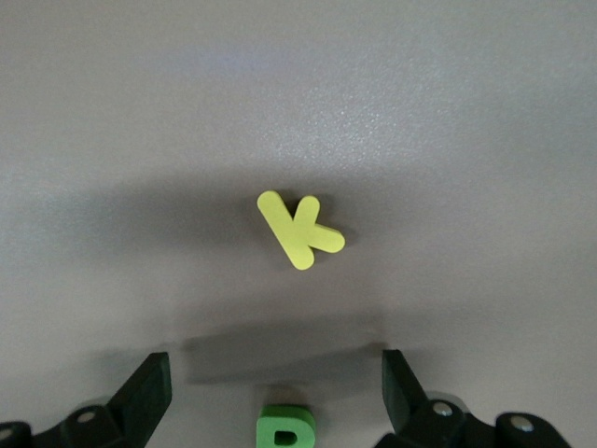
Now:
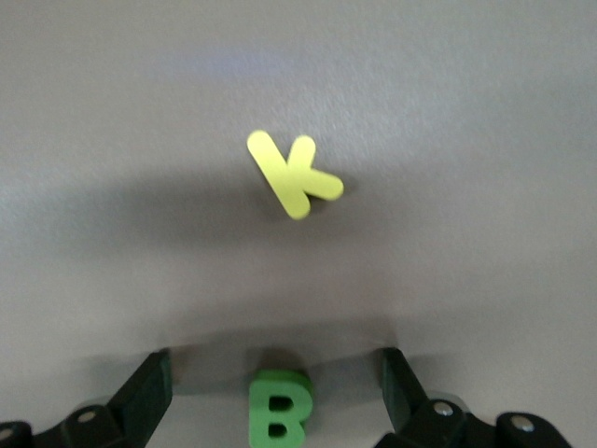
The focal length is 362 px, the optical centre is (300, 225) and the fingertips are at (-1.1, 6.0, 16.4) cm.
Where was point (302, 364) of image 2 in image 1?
[305, 398]
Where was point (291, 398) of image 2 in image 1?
[295, 433]
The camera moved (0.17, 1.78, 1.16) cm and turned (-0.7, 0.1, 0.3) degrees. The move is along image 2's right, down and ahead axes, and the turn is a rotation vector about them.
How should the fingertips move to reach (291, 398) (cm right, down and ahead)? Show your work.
Match in image 1: (295, 433)
Lens distortion: small
Without the rotation = (295, 433) rotated by (0.7, -0.1, -0.3) degrees = (295, 427)
Disparity in y = 427 - 398 = 29 px
Pixels from centre = 427 - 225 = 202 px
Depth = (focal length * move down - pixels from centre * move ahead) / disparity = (362 * 1.78 - 202 * 1.16) / 29 = (644.36 - 234.32) / 29 = 410.04 / 29 = 14.1 cm
Right of the camera = (x - centre x) * depth / focal length = (291 - 300) * 14.1 / 362 = -0.4 cm
Down from the camera = (y - centre y) * depth / focal length = (398 - 225) * 14.1 / 362 = 6.7 cm
Offset = (right, down, depth) - fingertips = (-0.4, 6.7, 14.1) - (-1.1, 6.0, 16.4) = (0.7, 0.7, -2.3) cm
Between the fingers? yes
